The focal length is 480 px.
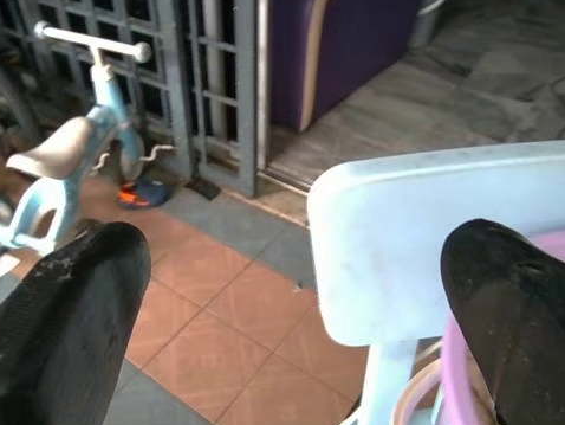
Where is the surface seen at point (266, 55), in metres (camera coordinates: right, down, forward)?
(-0.041, -0.391, 1.199)

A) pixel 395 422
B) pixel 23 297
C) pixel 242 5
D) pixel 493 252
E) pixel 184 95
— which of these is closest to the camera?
pixel 23 297

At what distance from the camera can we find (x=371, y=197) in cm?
37.0

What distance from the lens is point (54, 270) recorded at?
72 mm

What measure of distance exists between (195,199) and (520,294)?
1.288 metres

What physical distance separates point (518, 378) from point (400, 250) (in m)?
0.329

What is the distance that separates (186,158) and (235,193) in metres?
0.169

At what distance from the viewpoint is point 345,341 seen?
44.9 centimetres

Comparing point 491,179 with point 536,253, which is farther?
point 491,179

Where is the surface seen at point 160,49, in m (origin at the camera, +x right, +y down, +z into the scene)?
(-0.303, -0.403, 1.183)

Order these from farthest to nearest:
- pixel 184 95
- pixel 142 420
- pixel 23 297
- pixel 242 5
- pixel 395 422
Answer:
1. pixel 184 95
2. pixel 242 5
3. pixel 142 420
4. pixel 395 422
5. pixel 23 297

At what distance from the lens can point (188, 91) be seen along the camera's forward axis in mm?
1220

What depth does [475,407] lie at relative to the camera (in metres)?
0.273

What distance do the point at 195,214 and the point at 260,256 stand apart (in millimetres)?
232

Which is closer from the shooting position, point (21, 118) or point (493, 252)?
point (493, 252)

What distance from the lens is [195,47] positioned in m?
1.152

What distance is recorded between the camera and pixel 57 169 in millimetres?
1042

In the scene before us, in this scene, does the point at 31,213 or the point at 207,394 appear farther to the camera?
the point at 31,213

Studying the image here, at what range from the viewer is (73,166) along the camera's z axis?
108.4 centimetres

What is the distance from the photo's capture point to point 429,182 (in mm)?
371

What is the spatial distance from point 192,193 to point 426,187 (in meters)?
1.044

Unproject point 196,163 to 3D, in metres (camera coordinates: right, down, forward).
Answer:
(-0.244, -0.137, 1.358)

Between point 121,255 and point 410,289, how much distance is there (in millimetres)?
375
